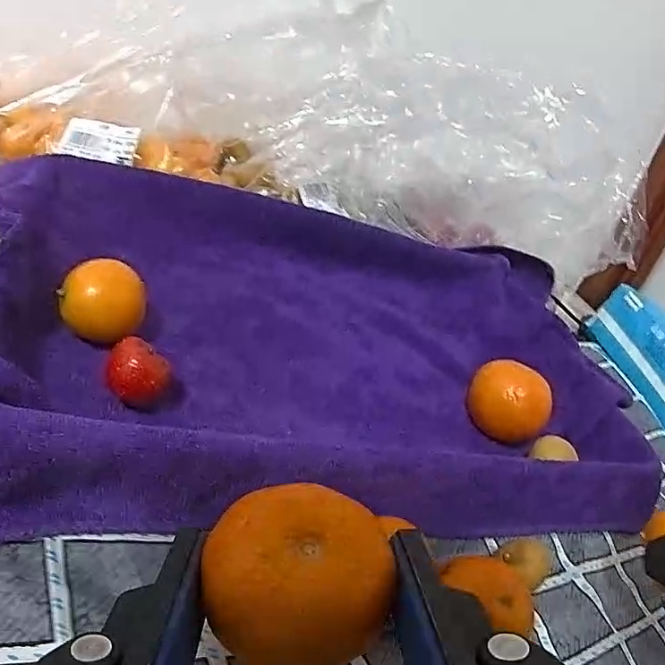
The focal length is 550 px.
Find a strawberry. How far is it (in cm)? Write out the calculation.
Location: (138, 370)
Edges: (114, 395), (156, 353)
Size in the image = √((156 - 114)² + (395 - 353)²) = 59 px
True size ≈ 2.1 cm
Distance from the camera = focal length · true size / size in the image = 550 · 2.1 / 59 = 19.6 cm
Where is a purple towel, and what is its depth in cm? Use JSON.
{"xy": [308, 319], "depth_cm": 28.6}
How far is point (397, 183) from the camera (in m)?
0.364
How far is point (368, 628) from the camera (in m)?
0.098
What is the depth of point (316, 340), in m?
0.276
